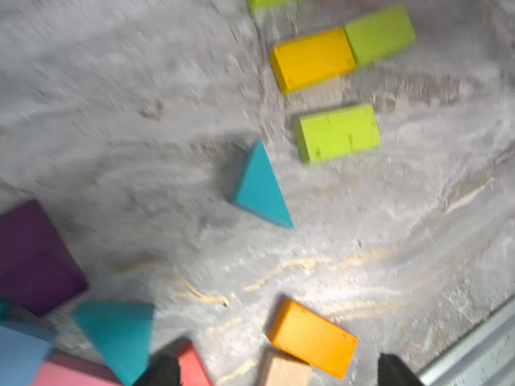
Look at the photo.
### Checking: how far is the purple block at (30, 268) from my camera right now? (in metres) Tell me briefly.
0.161 m or so.

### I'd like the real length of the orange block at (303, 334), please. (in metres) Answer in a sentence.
It comes to about 0.061 m.

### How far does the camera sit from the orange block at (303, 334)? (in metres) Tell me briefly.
Approximately 0.209 m.

